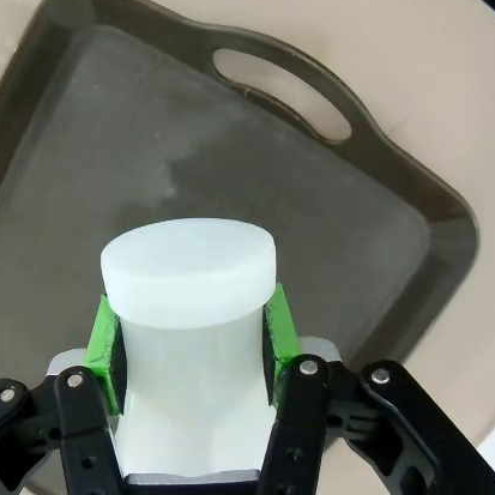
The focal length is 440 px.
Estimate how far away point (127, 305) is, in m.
0.122
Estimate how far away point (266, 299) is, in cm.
12.9
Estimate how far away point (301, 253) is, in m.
0.242
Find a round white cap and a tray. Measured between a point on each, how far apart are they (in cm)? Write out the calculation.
Round white cap: pixel (180, 273), depth: about 11.6 cm
Tray: pixel (113, 130), depth: about 24.4 cm
Difference across the image: about 7.7 cm
Depth difference = 24.4 - 11.6 = 12.8 cm
Distance = sqrt(difference across the image^2 + depth difference^2) = sqrt(7.7^2 + 12.8^2) = 14.9 cm
